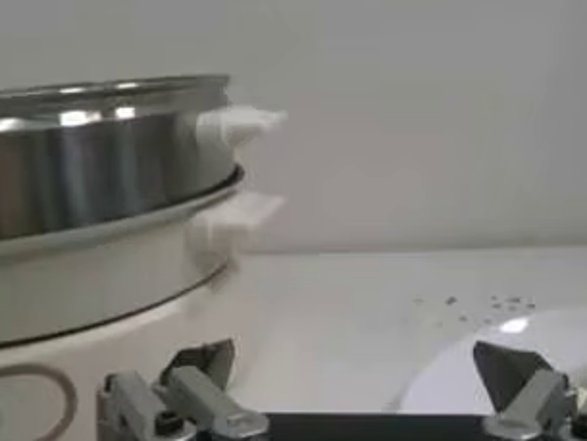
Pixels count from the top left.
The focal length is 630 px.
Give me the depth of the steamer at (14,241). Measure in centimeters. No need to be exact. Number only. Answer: 32
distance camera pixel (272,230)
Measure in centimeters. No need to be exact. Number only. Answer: 77
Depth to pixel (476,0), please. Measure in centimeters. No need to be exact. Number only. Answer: 65
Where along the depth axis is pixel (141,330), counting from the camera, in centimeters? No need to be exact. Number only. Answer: 37
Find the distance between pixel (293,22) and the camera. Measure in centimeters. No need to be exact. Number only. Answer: 69
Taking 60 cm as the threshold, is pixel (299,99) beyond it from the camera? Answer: Yes
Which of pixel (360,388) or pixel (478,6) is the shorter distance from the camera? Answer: pixel (360,388)
